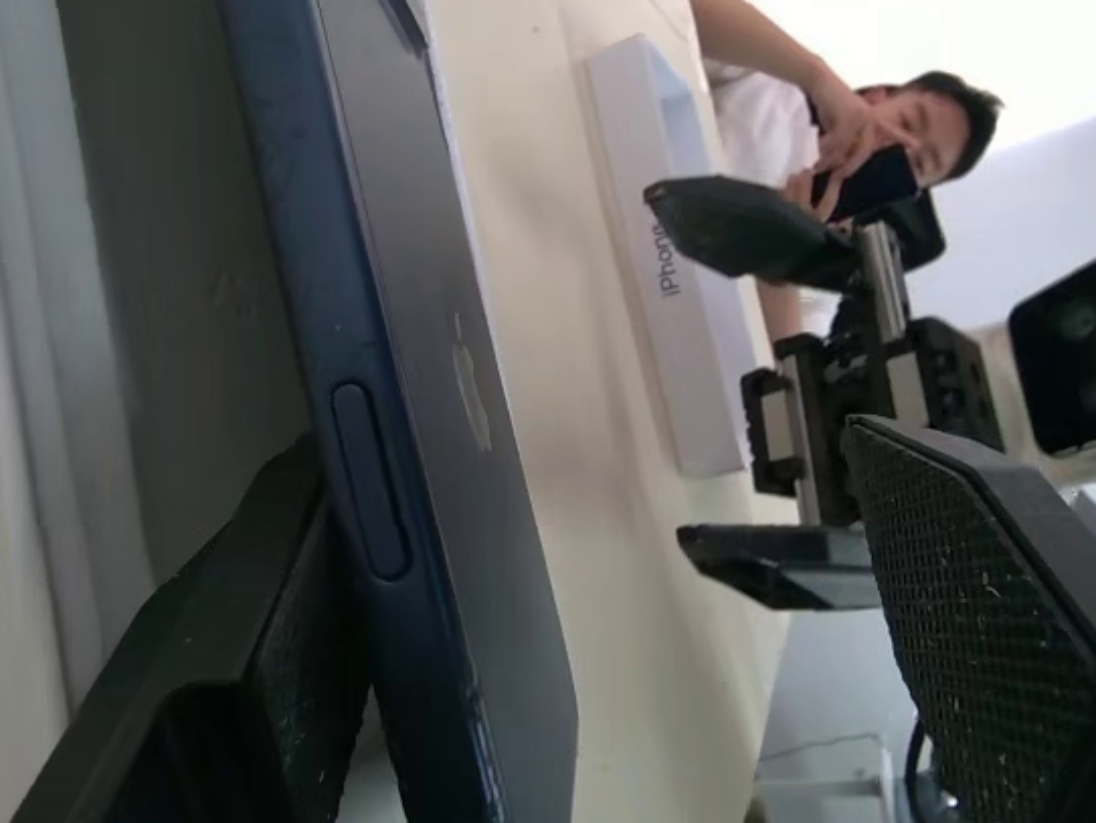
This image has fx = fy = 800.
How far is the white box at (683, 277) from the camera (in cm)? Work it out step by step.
True size ≈ 19.4 cm
Edges: (633, 39), (725, 472)
Apparent size = √((725 − 633)² + (472 − 39)²) = 443 px
Depth = focal length × true size / apparent size = 800 × 19.4 / 443 = 35.0 cm
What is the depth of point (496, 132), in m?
0.262
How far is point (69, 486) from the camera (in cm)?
9.1
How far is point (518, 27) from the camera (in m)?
0.302
